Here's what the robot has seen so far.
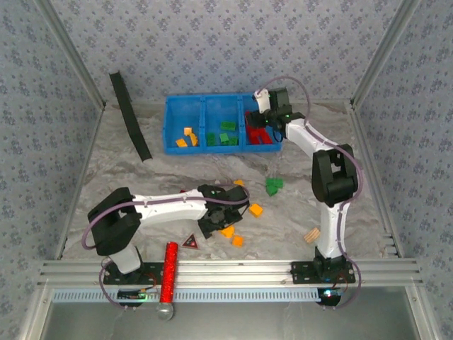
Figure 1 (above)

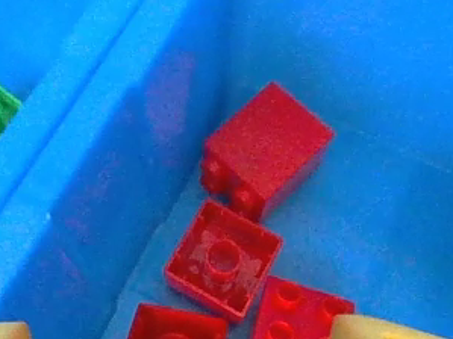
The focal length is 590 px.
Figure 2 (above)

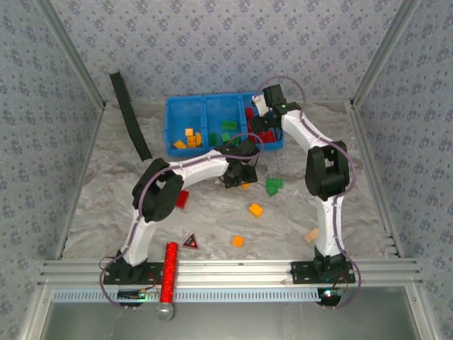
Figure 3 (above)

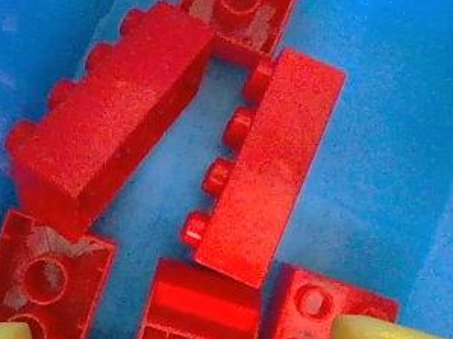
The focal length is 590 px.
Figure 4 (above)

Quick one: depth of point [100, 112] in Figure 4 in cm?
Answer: 14.5
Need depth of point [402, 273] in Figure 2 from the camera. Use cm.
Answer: 23.7
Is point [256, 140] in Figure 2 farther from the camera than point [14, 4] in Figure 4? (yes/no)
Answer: yes
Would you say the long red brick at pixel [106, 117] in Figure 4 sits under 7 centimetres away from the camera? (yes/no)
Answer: no
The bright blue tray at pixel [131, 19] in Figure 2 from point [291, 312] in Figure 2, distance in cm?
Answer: 11.0
